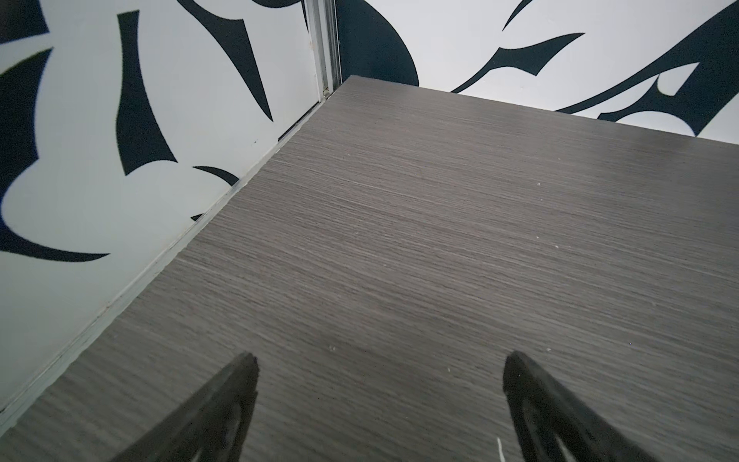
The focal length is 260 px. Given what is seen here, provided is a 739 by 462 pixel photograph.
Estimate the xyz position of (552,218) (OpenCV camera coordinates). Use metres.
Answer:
(0.156, -0.001, 0.232)

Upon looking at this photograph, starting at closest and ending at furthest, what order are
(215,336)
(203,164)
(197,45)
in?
1. (215,336)
2. (197,45)
3. (203,164)

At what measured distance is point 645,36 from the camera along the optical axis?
306 millimetres

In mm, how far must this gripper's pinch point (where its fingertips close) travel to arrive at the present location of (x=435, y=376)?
76

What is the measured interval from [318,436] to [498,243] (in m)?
0.176

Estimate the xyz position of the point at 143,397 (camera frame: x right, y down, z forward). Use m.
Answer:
(-0.132, 0.093, 0.144)

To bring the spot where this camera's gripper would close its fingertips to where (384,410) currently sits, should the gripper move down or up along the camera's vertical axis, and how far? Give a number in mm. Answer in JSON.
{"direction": "down", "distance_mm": 47}

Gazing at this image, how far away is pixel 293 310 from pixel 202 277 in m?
0.077

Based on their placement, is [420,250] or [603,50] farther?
[603,50]

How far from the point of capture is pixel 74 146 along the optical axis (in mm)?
186

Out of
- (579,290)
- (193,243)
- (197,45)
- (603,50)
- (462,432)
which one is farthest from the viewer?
(603,50)

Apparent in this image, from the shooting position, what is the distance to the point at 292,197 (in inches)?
9.68

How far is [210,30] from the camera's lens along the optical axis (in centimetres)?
25.5

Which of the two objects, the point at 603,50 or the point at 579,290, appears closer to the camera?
the point at 579,290

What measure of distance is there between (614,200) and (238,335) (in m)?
0.338

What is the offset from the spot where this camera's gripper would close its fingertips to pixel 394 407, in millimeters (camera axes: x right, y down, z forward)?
(9, 46, 48)

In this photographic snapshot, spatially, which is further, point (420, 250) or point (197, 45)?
point (197, 45)

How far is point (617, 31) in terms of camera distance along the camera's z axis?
0.312 metres

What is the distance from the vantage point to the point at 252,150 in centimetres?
34.7

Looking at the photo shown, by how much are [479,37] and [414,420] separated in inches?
16.72

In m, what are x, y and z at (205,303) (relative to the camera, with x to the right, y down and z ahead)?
(-0.121, 0.054, 0.179)

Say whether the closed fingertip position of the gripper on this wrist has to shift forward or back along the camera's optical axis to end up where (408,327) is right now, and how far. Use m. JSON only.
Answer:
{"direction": "forward", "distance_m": 0.075}

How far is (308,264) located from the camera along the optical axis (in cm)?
20.0

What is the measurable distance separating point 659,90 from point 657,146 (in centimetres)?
8.5

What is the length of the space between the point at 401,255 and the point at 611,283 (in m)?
0.155

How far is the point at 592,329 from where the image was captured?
0.170 m

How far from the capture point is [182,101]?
0.247 metres
